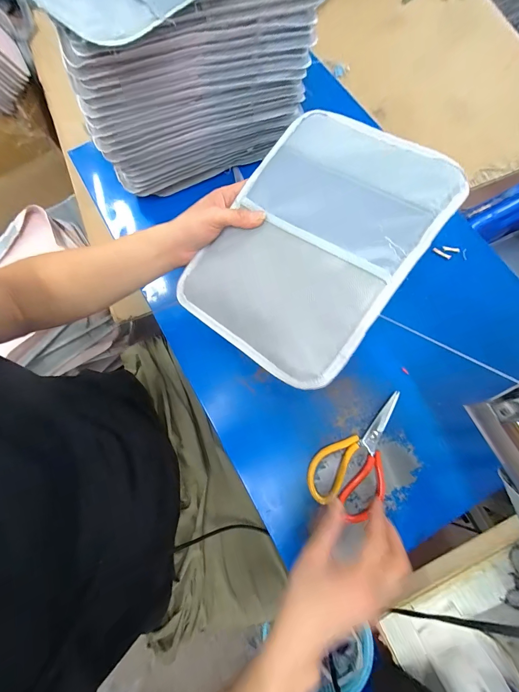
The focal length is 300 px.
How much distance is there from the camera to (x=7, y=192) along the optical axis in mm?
822

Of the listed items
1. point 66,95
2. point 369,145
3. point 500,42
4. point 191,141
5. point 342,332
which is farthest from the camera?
point 66,95

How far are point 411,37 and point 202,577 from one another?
1.15 metres

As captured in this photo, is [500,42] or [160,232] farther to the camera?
[500,42]

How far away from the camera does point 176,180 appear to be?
1.752 ft

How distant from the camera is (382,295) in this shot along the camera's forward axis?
0.32m

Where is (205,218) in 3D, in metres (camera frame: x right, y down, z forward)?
(-0.065, -0.154, 0.359)

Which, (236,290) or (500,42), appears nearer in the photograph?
(236,290)

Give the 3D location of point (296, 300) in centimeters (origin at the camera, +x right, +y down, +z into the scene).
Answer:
(4.4, -5.4, 35.5)

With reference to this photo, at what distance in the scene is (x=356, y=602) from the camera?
0.948 feet

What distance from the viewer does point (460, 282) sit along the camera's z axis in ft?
1.64

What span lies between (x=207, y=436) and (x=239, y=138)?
20.19 inches

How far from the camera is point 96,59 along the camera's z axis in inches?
13.64

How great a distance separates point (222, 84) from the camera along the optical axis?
41.1 centimetres

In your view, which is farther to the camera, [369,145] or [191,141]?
[191,141]

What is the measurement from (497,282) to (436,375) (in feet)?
0.67

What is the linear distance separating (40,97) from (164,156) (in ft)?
1.84

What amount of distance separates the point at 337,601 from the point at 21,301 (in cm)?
47.5

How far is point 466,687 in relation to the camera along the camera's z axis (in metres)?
0.32

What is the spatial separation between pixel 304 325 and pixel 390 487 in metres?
0.28

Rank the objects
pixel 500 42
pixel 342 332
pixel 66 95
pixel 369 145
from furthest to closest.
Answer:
pixel 66 95, pixel 500 42, pixel 369 145, pixel 342 332

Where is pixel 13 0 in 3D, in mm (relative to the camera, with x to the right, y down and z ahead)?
(-576, -808, 697)

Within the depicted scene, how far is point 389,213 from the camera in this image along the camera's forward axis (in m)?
0.34
